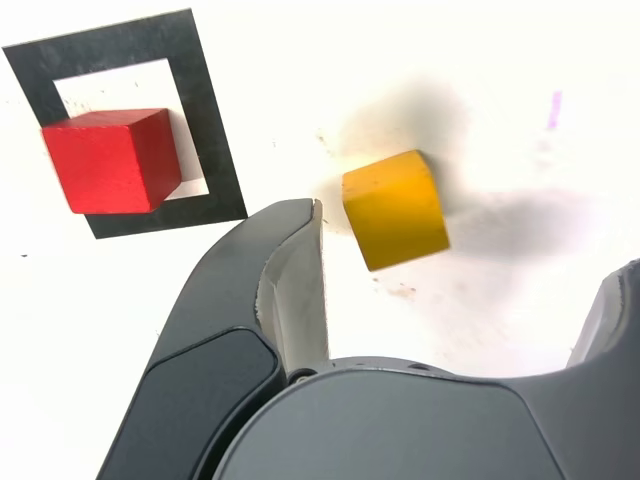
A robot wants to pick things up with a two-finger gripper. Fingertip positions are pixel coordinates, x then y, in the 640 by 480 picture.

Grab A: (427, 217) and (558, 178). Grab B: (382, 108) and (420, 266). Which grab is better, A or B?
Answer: B

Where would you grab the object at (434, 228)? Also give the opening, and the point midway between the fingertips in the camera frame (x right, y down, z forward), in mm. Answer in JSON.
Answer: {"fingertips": [[331, 218], [453, 176]], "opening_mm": 59, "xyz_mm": [34, -20, 181]}

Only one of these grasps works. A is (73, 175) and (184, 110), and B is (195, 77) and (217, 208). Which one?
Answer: A

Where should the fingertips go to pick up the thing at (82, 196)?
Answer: [[73, 100], [183, 200]]

